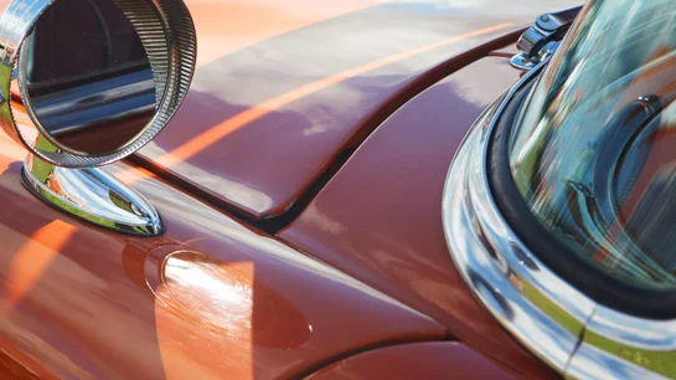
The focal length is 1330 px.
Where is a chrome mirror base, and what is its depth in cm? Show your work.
Position in the image: (92, 198)
Edges: (22, 169), (164, 226)
Span in the image = sqrt((164 - 22)^2 + (226 - 169)^2) = 153 px
Actual span ≈ 9.0 cm
Distance = focal length * actual span / span in the image = 1330 * 9.0 / 153 = 78.2 cm
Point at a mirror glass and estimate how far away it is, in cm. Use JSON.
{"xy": [92, 66], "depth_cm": 78.8}
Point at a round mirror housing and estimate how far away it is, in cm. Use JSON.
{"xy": [88, 83], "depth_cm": 79.4}
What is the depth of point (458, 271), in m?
0.723
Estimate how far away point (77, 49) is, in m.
0.776
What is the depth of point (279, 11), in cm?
105.0
